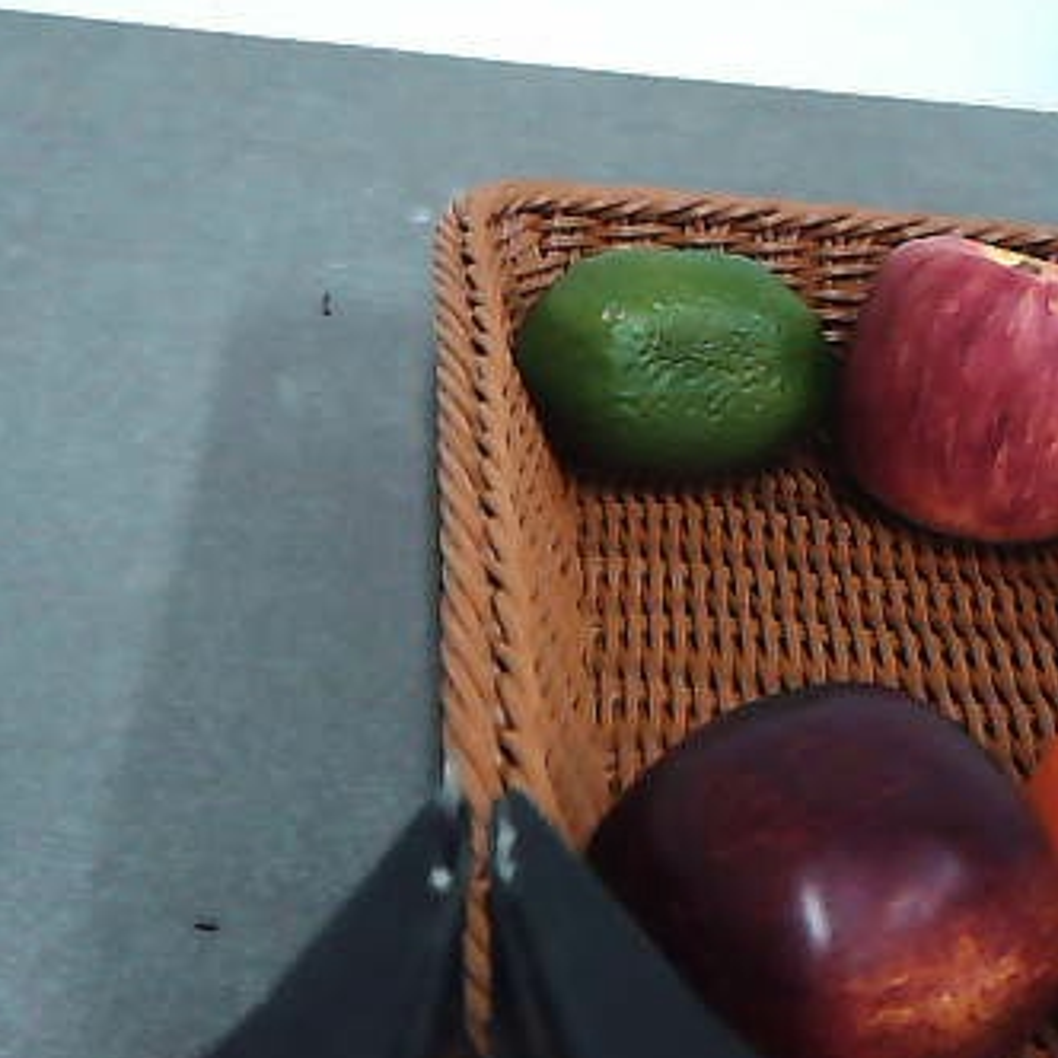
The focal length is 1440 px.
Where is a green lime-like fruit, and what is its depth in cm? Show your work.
Pixel: (670, 361)
Opposite edges: (673, 250), (673, 482)
Span in pixels = 482 − 250 = 232 px
Actual span ≈ 5.8 cm
Depth = focal length × actual span ÷ span in pixels = 1440 × 5.8 ÷ 232 = 36.0 cm
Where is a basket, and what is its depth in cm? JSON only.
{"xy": [705, 607], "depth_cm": 33.3}
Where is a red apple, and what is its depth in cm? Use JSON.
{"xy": [1002, 380], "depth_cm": 32.7}
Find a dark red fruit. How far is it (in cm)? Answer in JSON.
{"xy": [830, 884], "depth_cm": 19.1}
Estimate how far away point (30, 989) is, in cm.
24.2
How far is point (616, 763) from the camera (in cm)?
28.7
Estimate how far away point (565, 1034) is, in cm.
8.6
